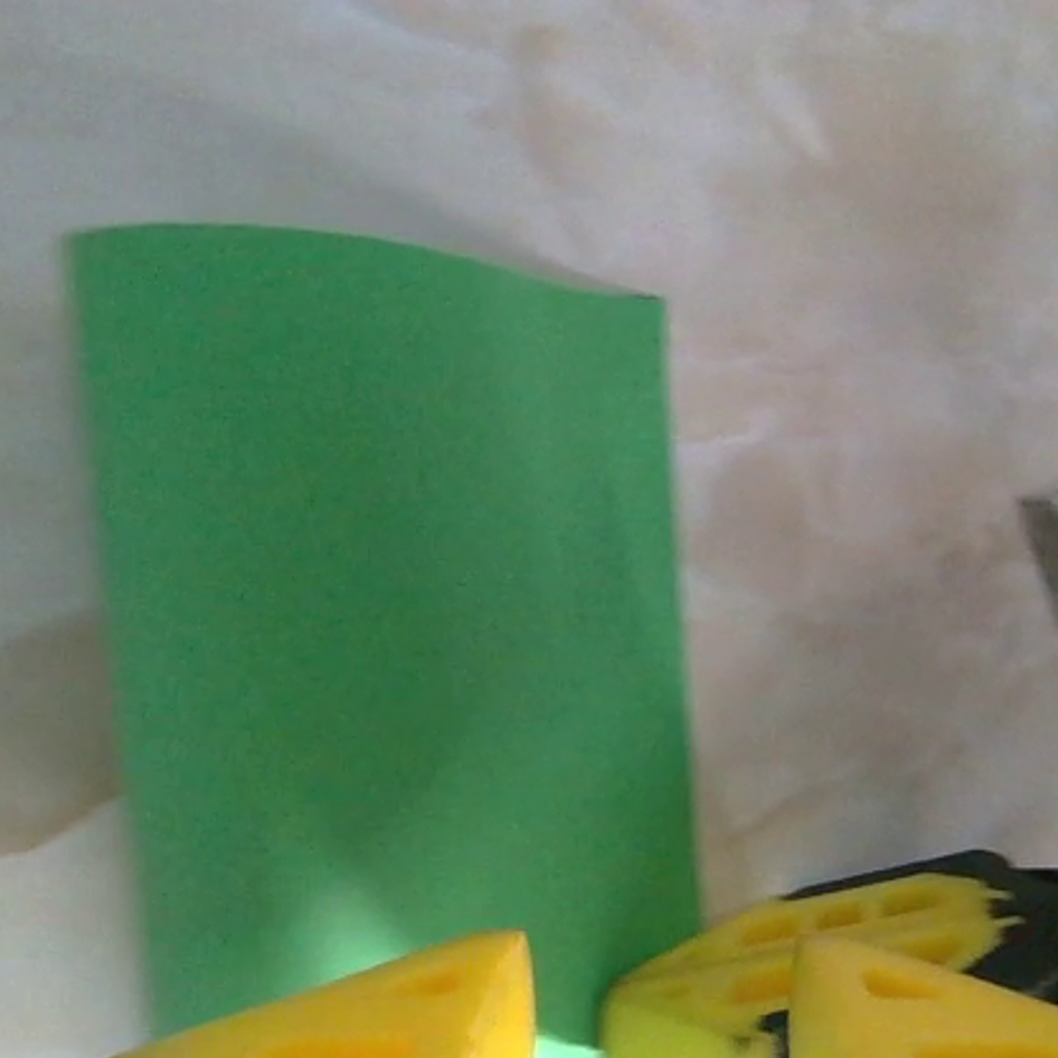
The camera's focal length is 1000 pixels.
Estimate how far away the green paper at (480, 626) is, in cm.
14.4
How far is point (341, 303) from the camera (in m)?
0.13
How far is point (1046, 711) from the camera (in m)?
0.21
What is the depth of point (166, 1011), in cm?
12.8
